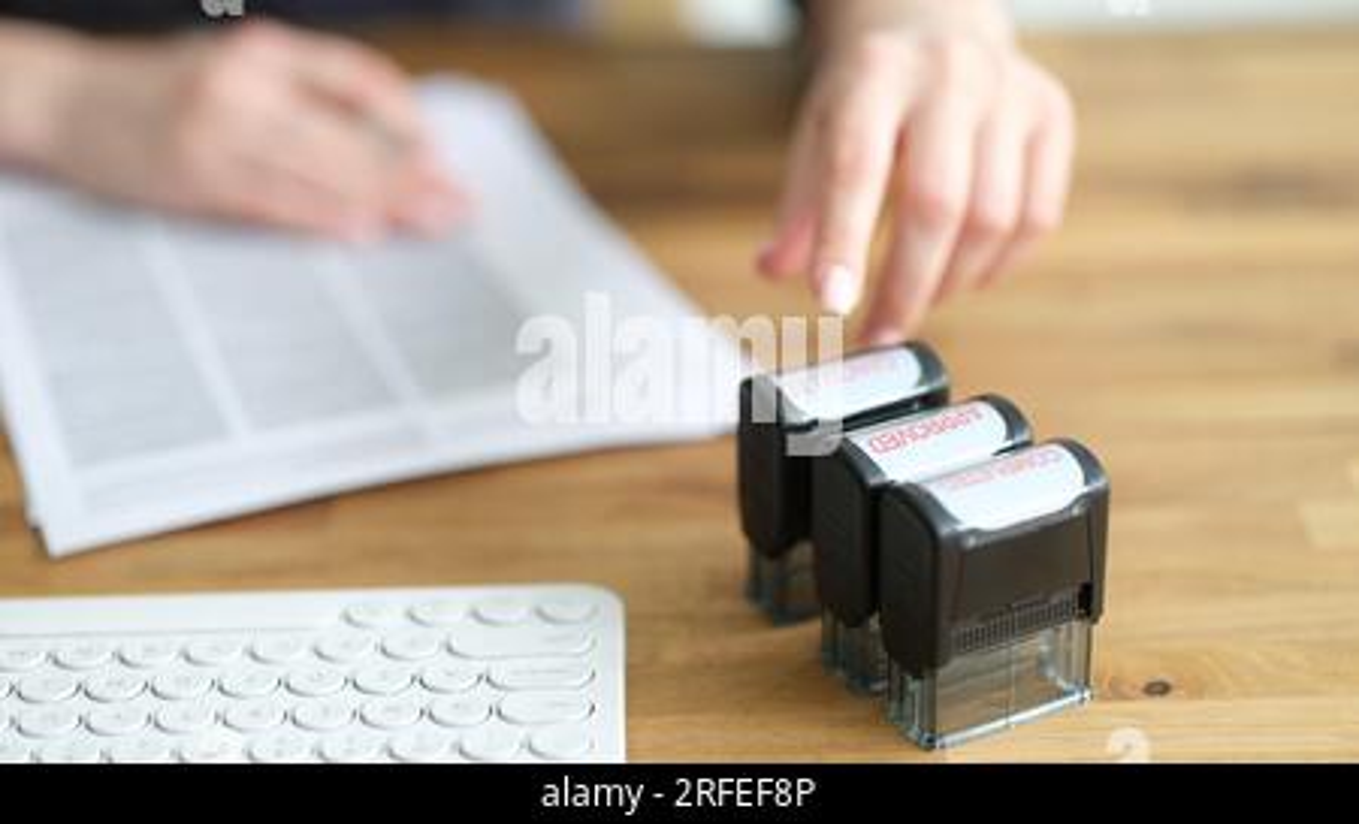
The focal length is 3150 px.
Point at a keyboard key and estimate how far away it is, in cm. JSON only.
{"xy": [517, 644], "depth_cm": 75.7}
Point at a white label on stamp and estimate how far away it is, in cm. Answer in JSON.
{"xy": [1010, 487], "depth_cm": 69.8}
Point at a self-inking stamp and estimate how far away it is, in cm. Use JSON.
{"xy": [992, 593], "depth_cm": 69.6}
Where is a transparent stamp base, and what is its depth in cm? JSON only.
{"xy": [992, 686], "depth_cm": 72.7}
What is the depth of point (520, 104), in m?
1.06
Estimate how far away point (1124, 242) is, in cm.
95.1
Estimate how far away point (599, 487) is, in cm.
83.1
